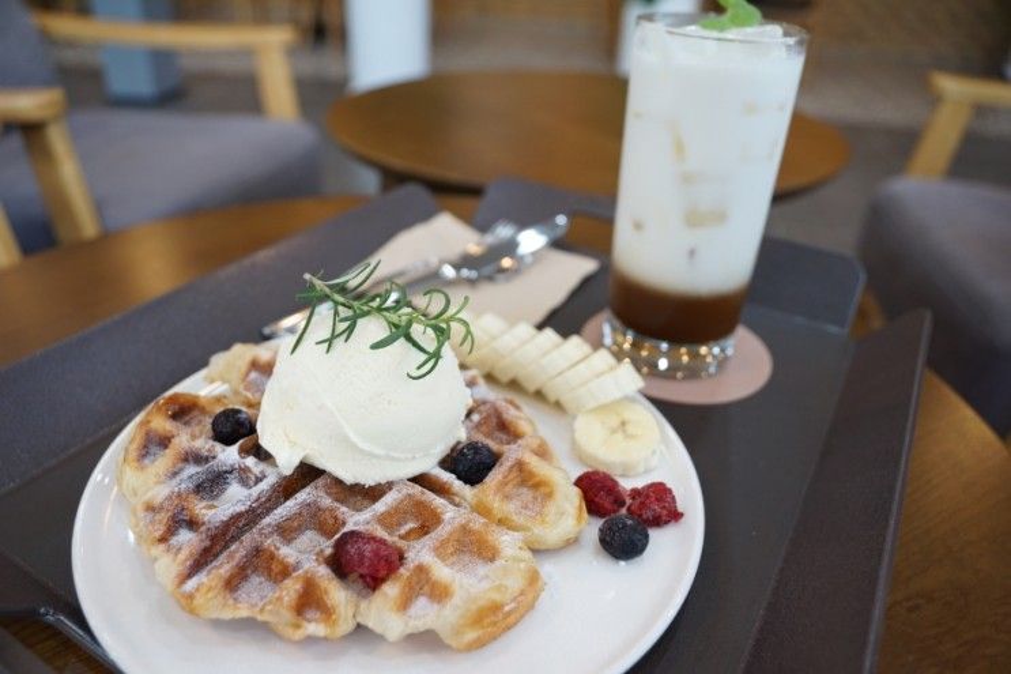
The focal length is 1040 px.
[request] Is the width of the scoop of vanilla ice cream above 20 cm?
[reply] no
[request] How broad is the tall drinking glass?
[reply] approx. 6.1 cm
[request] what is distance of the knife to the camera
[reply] approx. 48.8 cm
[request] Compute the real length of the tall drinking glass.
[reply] approx. 13.8 cm
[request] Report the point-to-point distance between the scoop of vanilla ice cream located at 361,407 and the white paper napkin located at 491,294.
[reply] approx. 15.5 cm
